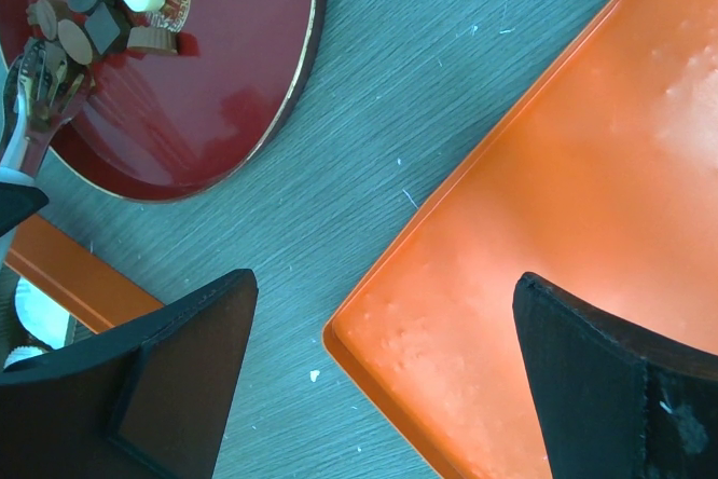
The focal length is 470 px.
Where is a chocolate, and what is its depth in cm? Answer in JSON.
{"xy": [152, 41], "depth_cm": 31.5}
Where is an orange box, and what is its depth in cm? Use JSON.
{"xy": [653, 185], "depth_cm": 24.0}
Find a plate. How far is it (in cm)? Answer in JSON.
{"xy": [184, 112], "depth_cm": 34.4}
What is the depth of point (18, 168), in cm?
30.6
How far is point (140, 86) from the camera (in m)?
0.356
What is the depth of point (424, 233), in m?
0.291
